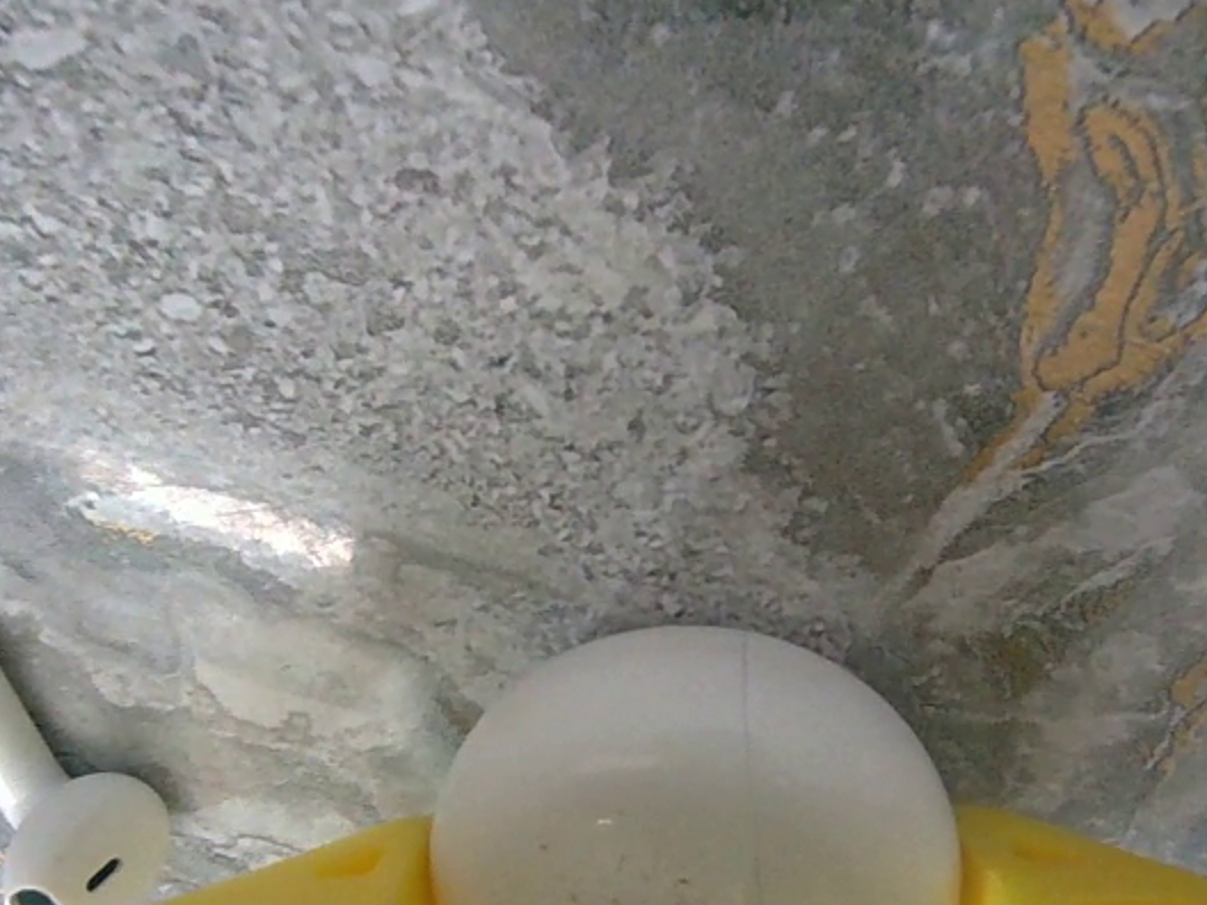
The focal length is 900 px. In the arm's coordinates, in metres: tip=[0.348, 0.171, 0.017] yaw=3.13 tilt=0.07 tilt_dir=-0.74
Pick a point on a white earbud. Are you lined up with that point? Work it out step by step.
White earbud: pixel (90, 844)
Spot straight below the gripper: (694, 857)
Gap right in the image ≈ -0.061 m
Gap up in the image ≈ 0.005 m
Image right, in the arm's axes = (cos(yaw), sin(yaw)) = (cos(3.13), sin(3.13)) = (-1.000, 0.012)
Image up, in the arm's axes = (-sin(yaw), cos(yaw)) = (-0.012, -1.000)
Move = gap right * image right + gap up * image up = -0.061 * (-1.000, 0.012) + 0.005 * (-0.012, -1.000) = (0.061, -0.006) m
Goal = tip + move = (0.348, 0.171) + (0.061, -0.006) = (0.409, 0.165) m
Distance to move = sqrt(0.061^2 + (-0.006)^2) = 0.061 m
Lined up (within 0.02 m)? 0.061 >= 0.02, so no
